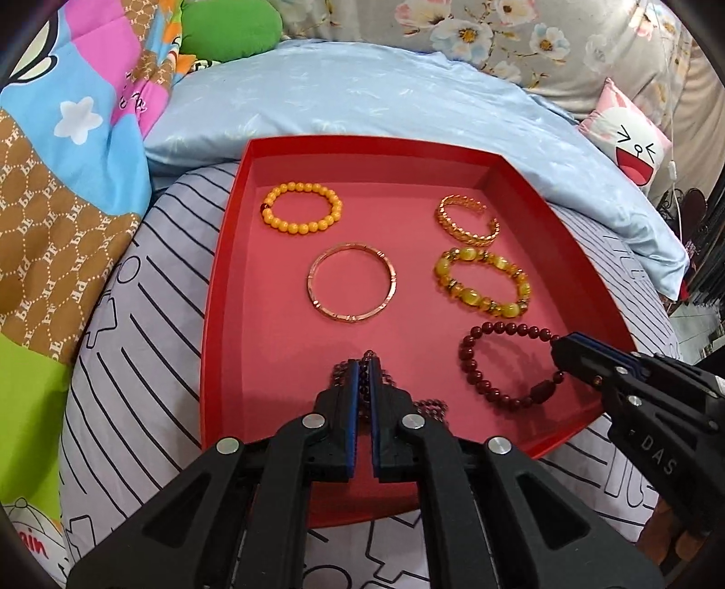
how far away is the spot at pixel (237, 387) from the camera in this shot

about 0.123 m

How far away does the spot at pixel (219, 138) sit from the point where this was shot?

about 0.215 m

Which one is more distant from the lens: the spot at pixel (256, 146) or the spot at pixel (327, 127)?

the spot at pixel (327, 127)

Is the spot at pixel (160, 358) farther from the camera than the spot at pixel (283, 146)?

no

What's the depth of the spot at pixel (248, 324) in this frame?

about 0.149 m

